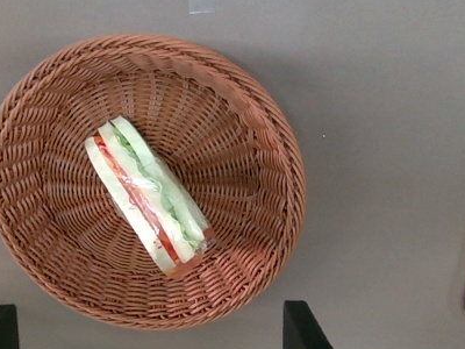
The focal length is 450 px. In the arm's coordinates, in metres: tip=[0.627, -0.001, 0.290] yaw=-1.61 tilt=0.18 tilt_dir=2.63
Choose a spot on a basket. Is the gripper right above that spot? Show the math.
Basket: pixel (40, 207)
Where the gripper would land: (190, 105)
Gap right in the image ≈ -0.157 m
Gap up in the image ≈ -0.109 m
Image right, in the arm's axes = (cos(yaw), sin(yaw)) = (cos(-1.61), sin(-1.61)) = (-0.039, -0.999)
Image up, in the arm's axes = (-sin(yaw), cos(yaw)) = (0.999, -0.039)
Move = gap right * image right + gap up * image up = -0.157 * (-0.039, -0.999) + (-0.109) * (0.999, -0.039) = (-0.103, 0.161) m
New position = tip + move = (0.627, -0.001) + (-0.103, 0.161) = (0.524, 0.160) m
Length of the move = sqrt((-0.103)^2 + 0.161^2) = 0.191 m
Lined up (within 0.02 m)? 0.191 >= 0.02, so no
